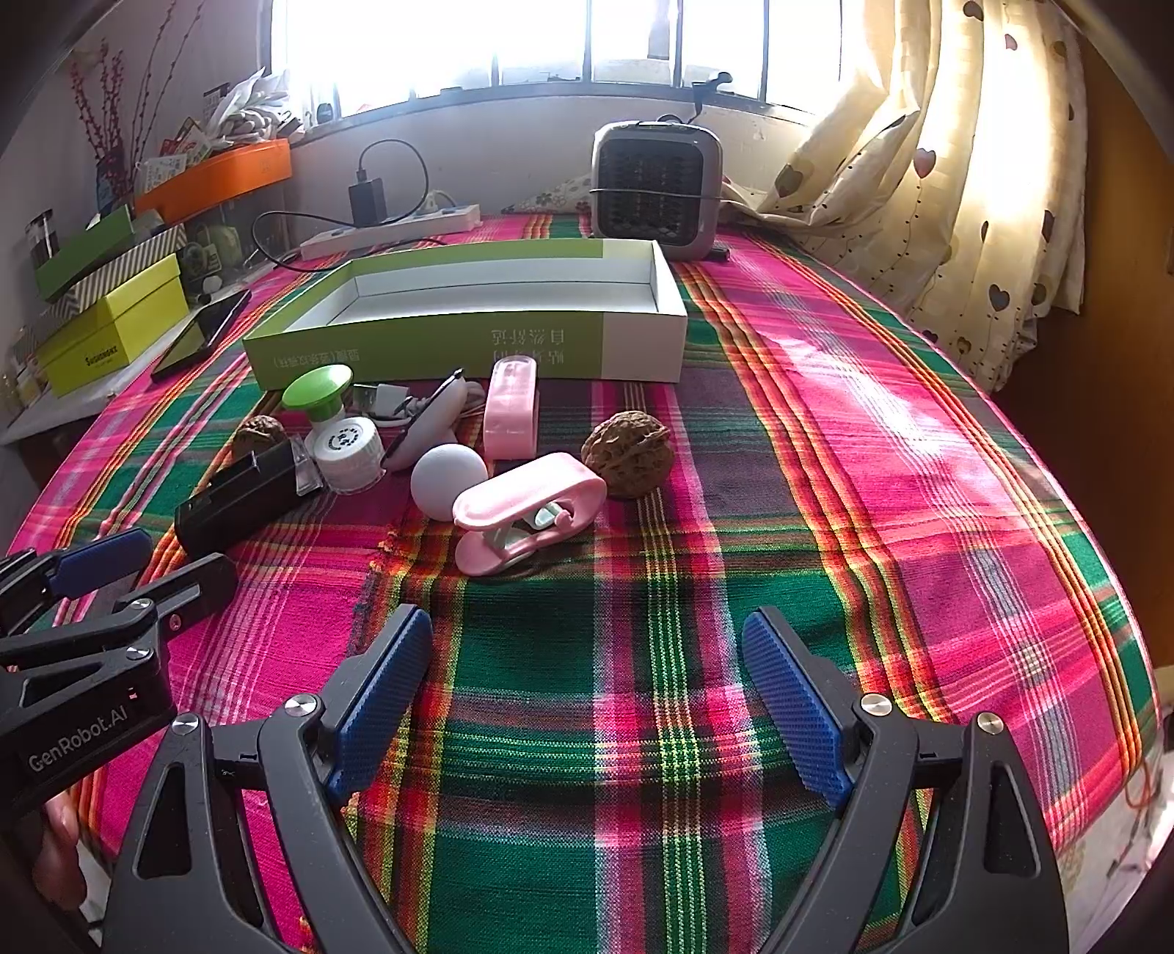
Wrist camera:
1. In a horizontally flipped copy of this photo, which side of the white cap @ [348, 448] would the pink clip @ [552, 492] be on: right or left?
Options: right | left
left
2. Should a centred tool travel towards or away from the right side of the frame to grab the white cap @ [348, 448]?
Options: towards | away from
away from
